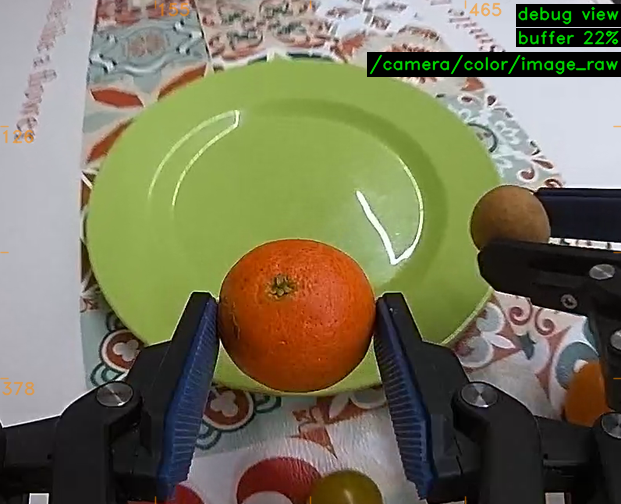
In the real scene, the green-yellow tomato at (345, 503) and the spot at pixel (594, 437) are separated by 111 millimeters, point to point.
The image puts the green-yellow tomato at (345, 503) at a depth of 156 millimeters.
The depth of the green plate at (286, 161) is 273 millimeters.
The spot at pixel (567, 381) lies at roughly 203 millimeters from the camera.
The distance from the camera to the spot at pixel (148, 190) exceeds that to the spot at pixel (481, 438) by 175 millimeters.
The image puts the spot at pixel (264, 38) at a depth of 361 millimeters.
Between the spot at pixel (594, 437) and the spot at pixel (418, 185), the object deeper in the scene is the spot at pixel (418, 185).
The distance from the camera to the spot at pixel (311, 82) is 298 millimeters.
